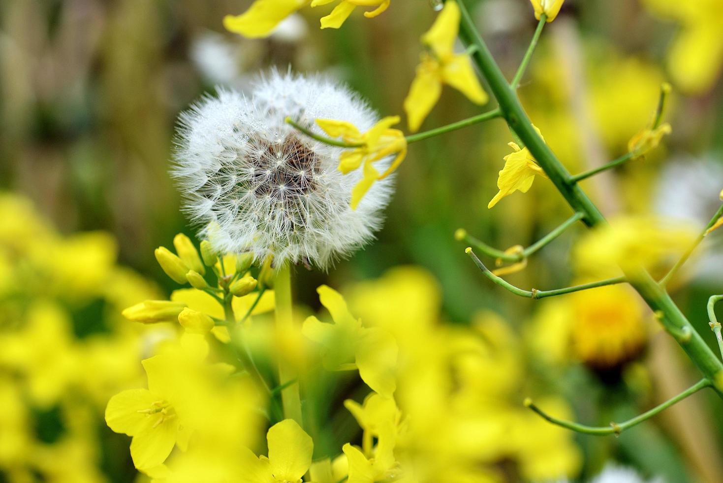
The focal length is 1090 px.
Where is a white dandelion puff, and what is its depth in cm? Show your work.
Position in the image: (276, 171)
Edge pixels: (180, 117), (378, 228)
Size in the image = √((378 − 180)² + (228 − 117)²) = 227 px
Physical size ≈ 5.1 cm
Distance from the camera = focal length × physical size ÷ size in the image = 1090 × 5.1 ÷ 227 = 24.5 cm
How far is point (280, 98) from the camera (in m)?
0.255
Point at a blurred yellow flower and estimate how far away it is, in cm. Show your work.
Position in the image: (633, 245)
Edge pixels: (575, 256), (695, 235)
Size in the image = √((695 − 575)² + (256 − 235)²) = 122 px
Physical size ≈ 2.1 cm
Distance from the camera = focal length × physical size ÷ size in the image = 1090 × 2.1 ÷ 122 = 18.8 cm
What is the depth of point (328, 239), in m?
0.241
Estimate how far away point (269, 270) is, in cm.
23.1
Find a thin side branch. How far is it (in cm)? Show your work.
Position in the image: (618, 425)
Edge pixels: (537, 413), (710, 384)
Size in the image = √((710 − 537)² + (413 − 384)²) = 175 px
Physical size ≈ 3.3 cm
Distance from the camera = focal length × physical size ÷ size in the image = 1090 × 3.3 ÷ 175 = 20.6 cm
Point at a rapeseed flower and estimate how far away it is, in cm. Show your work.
Position in the image: (367, 150)
Edge pixels: (325, 119), (389, 174)
Size in the image = √((389 − 325)² + (174 − 119)²) = 84 px
Physical size ≈ 1.6 cm
Distance from the camera = focal length × physical size ÷ size in the image = 1090 × 1.6 ÷ 84 = 20.8 cm
